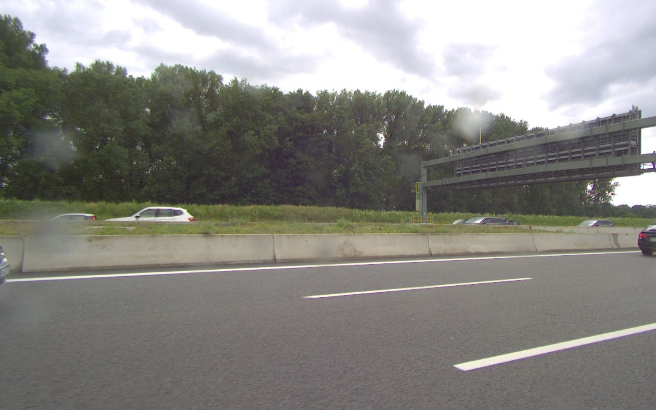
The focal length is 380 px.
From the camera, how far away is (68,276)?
795cm

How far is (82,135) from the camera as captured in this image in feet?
205

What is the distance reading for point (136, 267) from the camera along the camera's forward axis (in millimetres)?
9475

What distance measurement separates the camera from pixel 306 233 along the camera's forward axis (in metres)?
12.2

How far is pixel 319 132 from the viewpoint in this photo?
258ft

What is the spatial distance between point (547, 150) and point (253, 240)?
1533 inches

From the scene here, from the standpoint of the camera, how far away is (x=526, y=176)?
42.1m

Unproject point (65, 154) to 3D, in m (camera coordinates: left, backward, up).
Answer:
(45.06, -67.35, 8.35)

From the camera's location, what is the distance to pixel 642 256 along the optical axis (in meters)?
14.5

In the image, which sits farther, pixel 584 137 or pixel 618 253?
pixel 584 137

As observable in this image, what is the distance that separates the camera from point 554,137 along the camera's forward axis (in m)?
38.3

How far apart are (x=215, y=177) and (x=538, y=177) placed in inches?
2130

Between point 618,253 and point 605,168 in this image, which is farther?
point 605,168

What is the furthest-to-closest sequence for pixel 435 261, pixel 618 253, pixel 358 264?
pixel 618 253 > pixel 435 261 > pixel 358 264

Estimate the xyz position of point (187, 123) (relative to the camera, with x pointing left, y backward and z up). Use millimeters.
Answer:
(24917, -69009, 13863)

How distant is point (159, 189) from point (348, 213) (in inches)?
1306

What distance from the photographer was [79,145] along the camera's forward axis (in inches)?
2598

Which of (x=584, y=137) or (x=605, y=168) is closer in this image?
(x=605, y=168)

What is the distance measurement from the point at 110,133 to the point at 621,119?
227 feet

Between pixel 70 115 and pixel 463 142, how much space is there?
63.9 metres

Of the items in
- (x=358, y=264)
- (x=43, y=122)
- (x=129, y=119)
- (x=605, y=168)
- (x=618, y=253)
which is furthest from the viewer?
(x=129, y=119)

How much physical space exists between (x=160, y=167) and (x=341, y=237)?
60285 millimetres

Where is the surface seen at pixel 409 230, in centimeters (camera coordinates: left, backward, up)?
(-301, -1400, -91)
